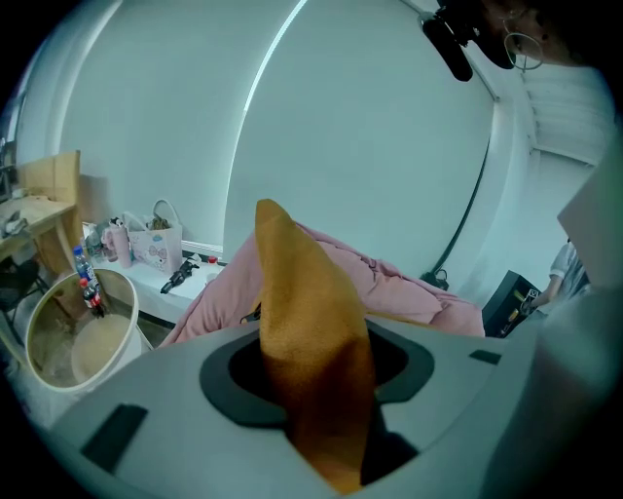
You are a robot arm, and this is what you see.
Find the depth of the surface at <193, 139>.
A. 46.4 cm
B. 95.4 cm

A.

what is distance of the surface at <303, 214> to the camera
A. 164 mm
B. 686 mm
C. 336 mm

B.

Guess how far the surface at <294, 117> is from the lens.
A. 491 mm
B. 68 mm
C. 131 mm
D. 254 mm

A.

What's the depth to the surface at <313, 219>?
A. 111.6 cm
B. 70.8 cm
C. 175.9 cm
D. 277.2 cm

B.

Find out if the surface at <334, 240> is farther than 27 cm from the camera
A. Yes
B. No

A.

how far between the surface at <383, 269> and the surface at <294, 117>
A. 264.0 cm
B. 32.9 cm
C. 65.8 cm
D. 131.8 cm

C.

